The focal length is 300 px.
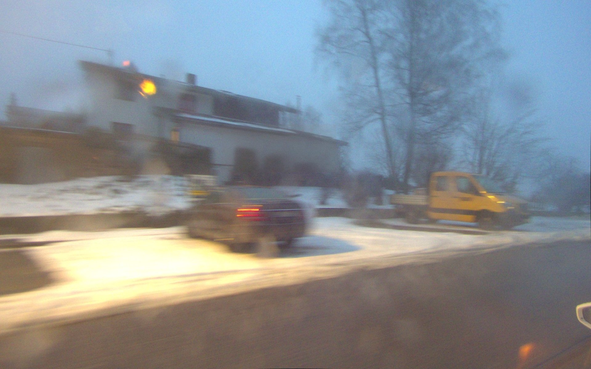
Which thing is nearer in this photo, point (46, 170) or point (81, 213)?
point (81, 213)

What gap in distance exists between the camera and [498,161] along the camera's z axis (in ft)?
63.6

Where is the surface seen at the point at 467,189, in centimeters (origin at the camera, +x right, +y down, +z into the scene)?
(656, 9, 1173)

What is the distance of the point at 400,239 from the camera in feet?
27.0

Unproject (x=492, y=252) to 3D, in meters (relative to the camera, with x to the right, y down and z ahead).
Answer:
(4.66, 1.53, 7.27)

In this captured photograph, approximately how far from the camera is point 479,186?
461 inches

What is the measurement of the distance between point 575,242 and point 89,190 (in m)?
16.0

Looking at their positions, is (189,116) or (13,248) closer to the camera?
(13,248)

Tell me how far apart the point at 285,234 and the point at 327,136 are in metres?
21.2

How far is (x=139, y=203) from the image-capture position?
409 inches

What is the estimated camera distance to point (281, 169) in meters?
19.4

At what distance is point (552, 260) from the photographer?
6291mm

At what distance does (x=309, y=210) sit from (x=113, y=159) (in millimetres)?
10440

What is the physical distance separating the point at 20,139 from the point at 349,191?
13.7 m

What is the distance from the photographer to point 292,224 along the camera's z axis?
254 inches

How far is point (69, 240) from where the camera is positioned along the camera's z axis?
314 inches

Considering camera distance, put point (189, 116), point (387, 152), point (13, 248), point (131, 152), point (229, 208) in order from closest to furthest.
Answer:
point (229, 208) < point (13, 248) < point (131, 152) < point (189, 116) < point (387, 152)

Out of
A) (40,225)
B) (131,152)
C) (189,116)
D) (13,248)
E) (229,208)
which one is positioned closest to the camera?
(229,208)

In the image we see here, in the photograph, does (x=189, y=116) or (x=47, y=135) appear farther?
(x=189, y=116)

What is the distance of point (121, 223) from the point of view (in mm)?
10099

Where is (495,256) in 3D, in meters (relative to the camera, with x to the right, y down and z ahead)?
(4.44, 1.51, 6.82)

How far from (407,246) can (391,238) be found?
3.31 ft

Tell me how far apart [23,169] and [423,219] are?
17018 millimetres
